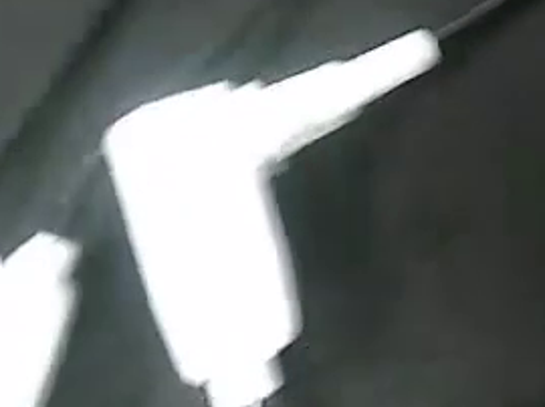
**Question:** Let me know the depth of the point at x=194, y=291.
**Answer:** 17.0 cm

**Question:** Is the point at x=527, y=248 more than 10 cm from where the picture was taken?
**Answer:** yes

**Question:** Is the point at x=216, y=275 out past 10 cm from the camera?
**Answer:** yes

**Question:** The point at x=537, y=270 and the point at x=148, y=25: which of them is farther from the lens?
**Answer:** the point at x=148, y=25

**Question:** What depth does the camera see the point at x=281, y=230 at?
**Answer:** 19.1 cm

**Question:** how far away is the point at x=424, y=41 from the camera in this shot
**Answer:** 18.7 cm

